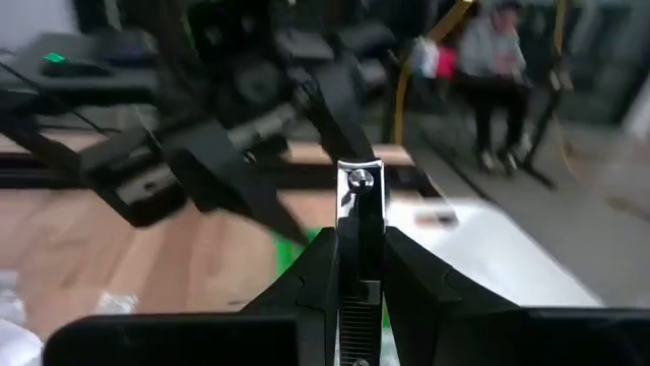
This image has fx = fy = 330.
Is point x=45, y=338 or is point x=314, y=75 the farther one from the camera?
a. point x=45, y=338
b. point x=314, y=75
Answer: a
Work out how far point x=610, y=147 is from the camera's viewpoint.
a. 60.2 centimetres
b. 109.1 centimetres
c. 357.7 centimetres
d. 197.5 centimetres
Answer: c
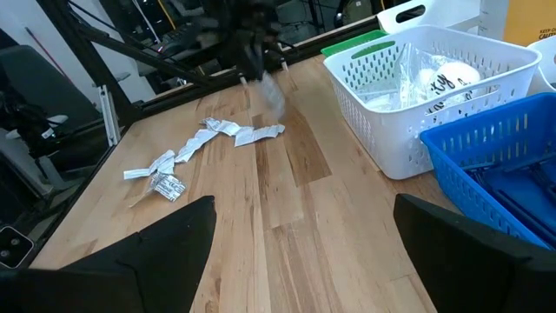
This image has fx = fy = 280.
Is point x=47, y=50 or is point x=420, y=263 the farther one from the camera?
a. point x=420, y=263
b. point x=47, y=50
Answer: b
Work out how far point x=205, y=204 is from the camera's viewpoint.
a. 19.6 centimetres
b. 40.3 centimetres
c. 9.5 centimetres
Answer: c
